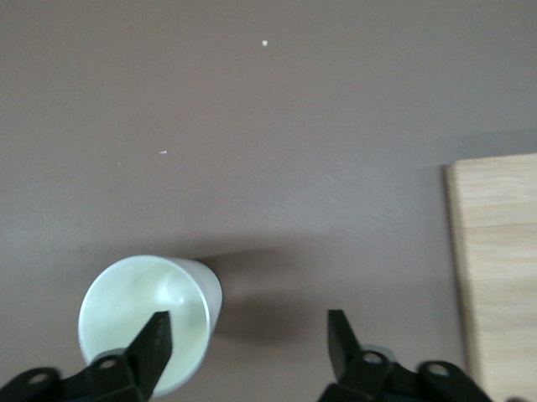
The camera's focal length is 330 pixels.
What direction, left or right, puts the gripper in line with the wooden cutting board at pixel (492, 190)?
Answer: right
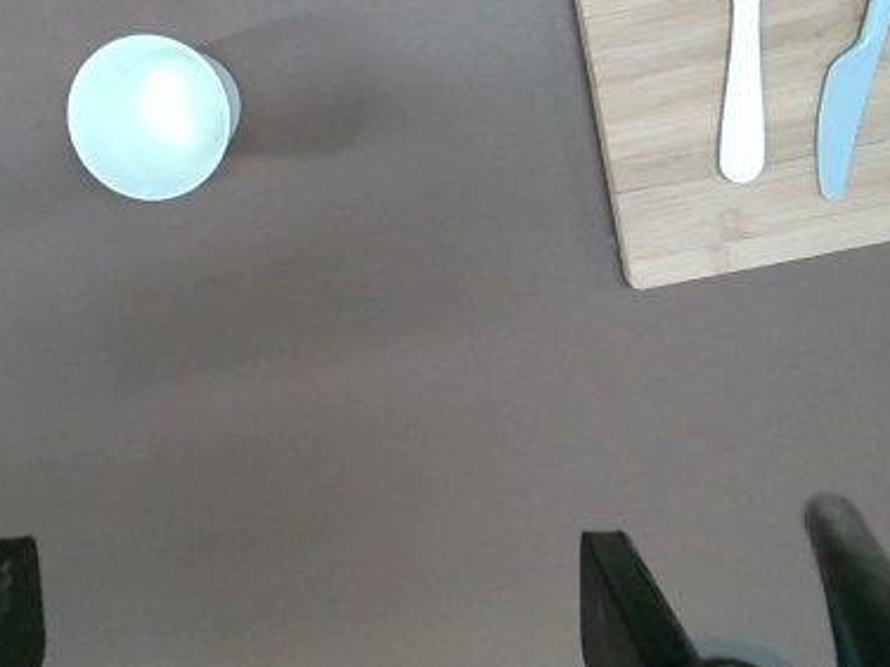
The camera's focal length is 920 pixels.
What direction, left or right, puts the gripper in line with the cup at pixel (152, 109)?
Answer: left
